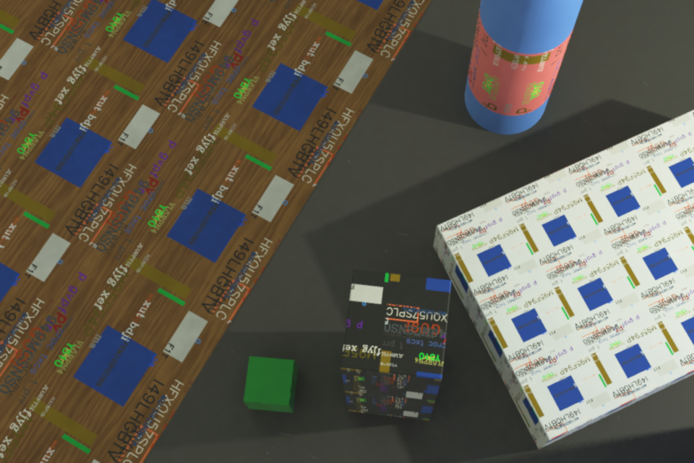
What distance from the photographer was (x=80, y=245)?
161.1cm

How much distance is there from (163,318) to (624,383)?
3.020ft

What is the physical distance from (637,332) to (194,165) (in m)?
0.99

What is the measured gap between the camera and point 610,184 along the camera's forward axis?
851 millimetres

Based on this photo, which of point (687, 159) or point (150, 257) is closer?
point (687, 159)

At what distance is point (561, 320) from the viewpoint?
81.4 cm

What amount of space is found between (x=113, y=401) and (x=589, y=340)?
3.014 feet

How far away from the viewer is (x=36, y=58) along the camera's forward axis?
1.72 m

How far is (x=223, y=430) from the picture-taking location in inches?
33.46

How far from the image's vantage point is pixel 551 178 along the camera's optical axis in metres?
0.85

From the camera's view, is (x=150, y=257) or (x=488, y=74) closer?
(x=488, y=74)

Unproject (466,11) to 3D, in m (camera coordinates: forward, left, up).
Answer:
(0.974, -0.115, 0.212)

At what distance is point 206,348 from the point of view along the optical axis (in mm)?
1550

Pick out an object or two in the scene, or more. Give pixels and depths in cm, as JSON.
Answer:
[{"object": "box", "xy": [395, 343], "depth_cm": 68.1}]

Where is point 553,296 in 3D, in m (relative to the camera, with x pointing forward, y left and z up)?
(0.821, -0.167, -0.053)

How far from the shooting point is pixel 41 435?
4.967 feet

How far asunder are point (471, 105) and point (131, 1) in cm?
100.7
